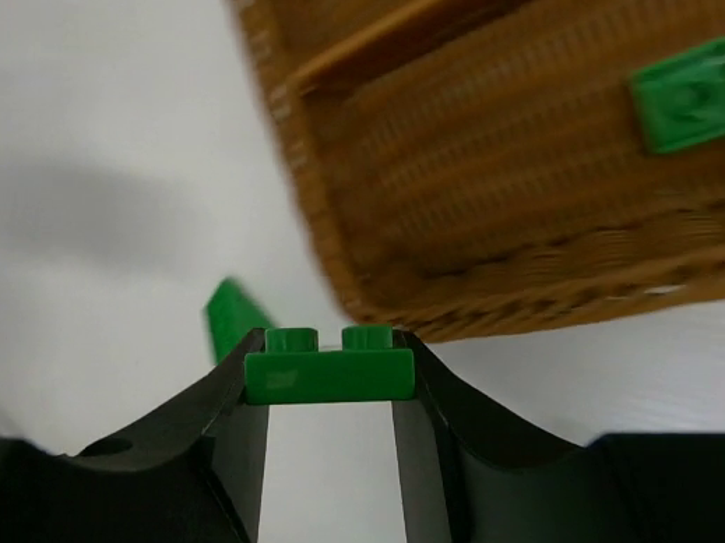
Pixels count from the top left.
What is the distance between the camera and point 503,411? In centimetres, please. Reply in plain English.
The z-distance from the camera to point 503,411 is 9.1 cm.
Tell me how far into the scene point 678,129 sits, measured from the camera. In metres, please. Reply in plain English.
Point 678,129 has a depth from the camera of 0.197 m.
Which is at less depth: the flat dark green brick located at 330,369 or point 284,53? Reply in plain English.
Between point 284,53 and the flat dark green brick located at 330,369, the nearer to the camera turns out to be the flat dark green brick located at 330,369.
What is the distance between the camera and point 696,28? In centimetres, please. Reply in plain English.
The distance between the lens and point 696,28 is 20.9 cm.
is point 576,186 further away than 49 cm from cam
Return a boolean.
False
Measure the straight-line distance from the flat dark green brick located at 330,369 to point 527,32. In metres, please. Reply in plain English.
Going straight from the flat dark green brick located at 330,369 to point 527,32 covers 0.196 m.
